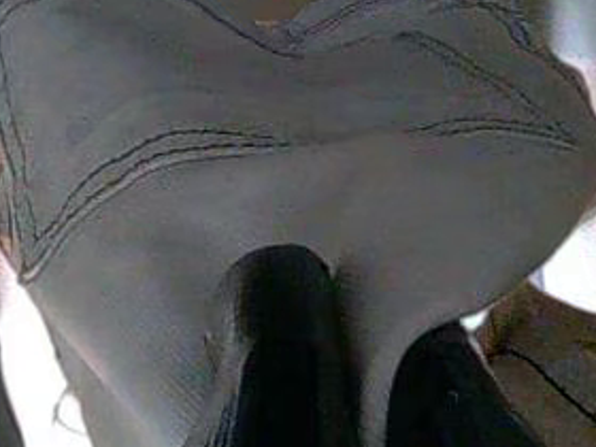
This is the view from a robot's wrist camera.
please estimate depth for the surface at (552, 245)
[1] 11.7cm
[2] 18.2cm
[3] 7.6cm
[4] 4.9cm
[1] 11.7cm
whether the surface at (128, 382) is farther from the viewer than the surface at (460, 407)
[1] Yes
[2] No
[1] Yes
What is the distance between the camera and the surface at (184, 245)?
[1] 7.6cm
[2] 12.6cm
[2] 12.6cm
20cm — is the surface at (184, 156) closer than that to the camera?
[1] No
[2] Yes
[2] Yes
